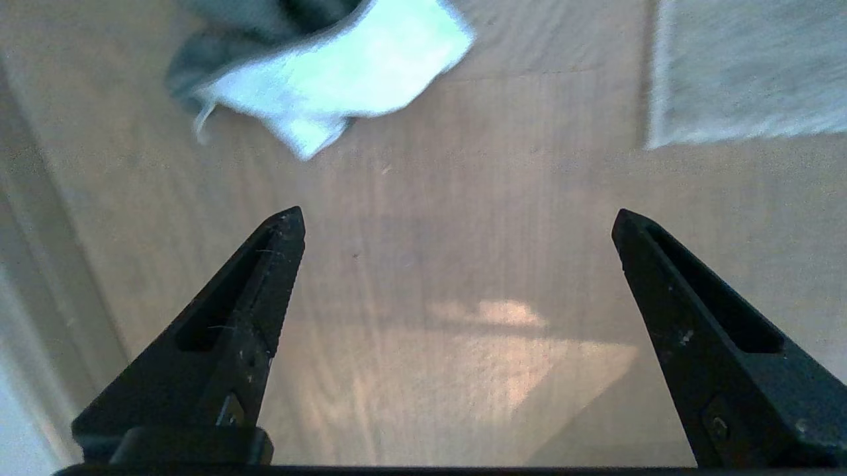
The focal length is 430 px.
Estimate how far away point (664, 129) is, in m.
0.28
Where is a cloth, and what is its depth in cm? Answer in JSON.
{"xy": [313, 63], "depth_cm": 20.8}
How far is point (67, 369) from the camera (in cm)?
30.1
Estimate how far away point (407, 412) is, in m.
0.38
